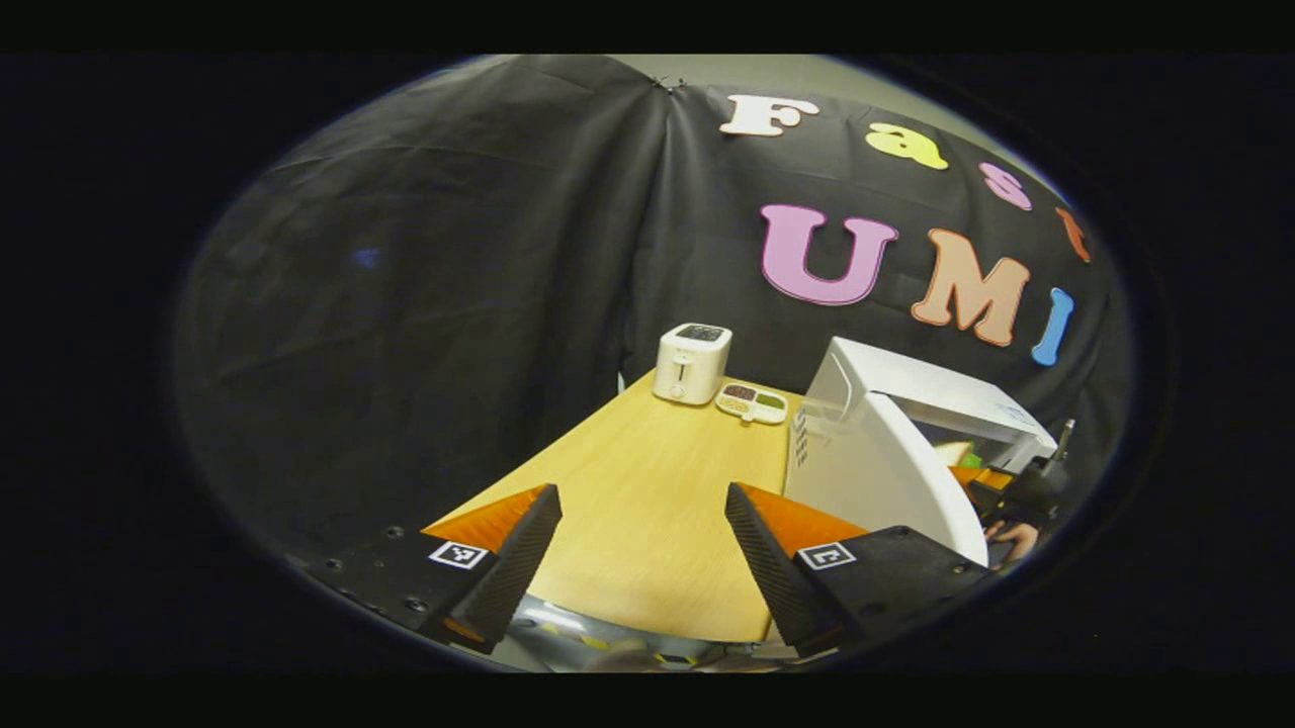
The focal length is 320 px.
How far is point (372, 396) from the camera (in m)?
0.404
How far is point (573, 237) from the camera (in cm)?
65.6
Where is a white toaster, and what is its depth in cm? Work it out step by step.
Pixel: (690, 352)
Endpoints: (658, 357), (724, 368)
Apparent size = sqrt((724 - 658)^2 + (368 - 357)^2) = 67 px
True size ≈ 13.8 cm
Depth = focal length * true size / apparent size = 320 * 13.8 / 67 = 65.9 cm
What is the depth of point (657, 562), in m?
0.307
